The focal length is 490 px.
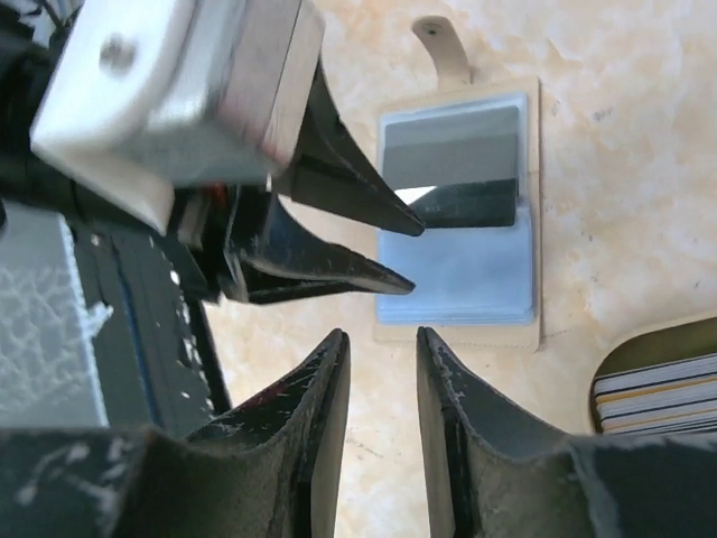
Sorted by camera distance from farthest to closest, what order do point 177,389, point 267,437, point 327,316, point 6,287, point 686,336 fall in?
point 6,287 → point 177,389 → point 327,316 → point 686,336 → point 267,437

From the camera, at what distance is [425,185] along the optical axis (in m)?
0.296

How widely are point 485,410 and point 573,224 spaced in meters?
0.206

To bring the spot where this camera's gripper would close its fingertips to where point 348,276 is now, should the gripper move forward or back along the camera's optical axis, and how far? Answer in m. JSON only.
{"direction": "forward", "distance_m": 0.055}

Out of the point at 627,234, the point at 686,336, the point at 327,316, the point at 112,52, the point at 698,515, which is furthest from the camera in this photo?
the point at 327,316

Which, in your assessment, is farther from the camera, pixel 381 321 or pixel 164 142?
pixel 381 321

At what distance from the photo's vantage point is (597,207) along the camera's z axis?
253 mm

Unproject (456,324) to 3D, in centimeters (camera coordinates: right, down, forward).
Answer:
(5.8, 3.2, 27.9)

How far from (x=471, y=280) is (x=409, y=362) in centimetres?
6.7

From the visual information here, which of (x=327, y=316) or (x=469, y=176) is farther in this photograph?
(x=327, y=316)

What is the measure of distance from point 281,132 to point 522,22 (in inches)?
9.53

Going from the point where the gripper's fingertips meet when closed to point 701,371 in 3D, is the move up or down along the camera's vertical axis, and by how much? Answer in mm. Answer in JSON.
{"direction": "down", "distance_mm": 22}

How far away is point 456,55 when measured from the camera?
0.947 feet

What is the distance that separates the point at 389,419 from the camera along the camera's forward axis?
1.001ft

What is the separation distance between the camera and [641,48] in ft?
0.811

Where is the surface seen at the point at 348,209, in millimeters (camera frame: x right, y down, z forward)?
(-4, -28, 227)

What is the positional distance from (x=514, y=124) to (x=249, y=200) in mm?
182

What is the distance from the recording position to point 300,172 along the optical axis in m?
0.201

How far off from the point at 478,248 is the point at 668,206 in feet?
0.326

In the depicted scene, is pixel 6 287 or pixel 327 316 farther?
pixel 6 287

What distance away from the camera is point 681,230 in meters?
0.232

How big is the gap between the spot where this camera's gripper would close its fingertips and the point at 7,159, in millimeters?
131

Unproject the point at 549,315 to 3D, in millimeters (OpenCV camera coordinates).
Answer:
(106, 26, 262)

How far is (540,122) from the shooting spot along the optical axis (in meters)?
0.272

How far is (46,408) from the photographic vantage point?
474mm

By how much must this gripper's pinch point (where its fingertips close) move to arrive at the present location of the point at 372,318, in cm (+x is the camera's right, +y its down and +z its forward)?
(0.2, 1.1, 16.8)
